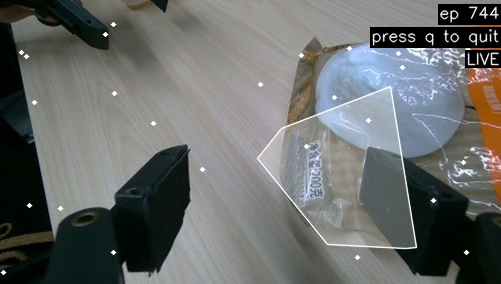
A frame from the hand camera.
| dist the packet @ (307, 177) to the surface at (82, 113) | 21 cm |
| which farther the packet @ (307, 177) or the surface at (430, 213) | the packet @ (307, 177) |
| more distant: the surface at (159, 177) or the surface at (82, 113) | the surface at (82, 113) |
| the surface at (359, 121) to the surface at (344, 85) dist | 3 cm |
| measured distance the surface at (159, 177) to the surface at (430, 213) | 7 cm |
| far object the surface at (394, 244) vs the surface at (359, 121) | the surface at (359, 121) |
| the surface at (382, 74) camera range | 16 cm |
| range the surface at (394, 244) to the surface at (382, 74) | 11 cm |
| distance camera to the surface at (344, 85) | 16 cm |
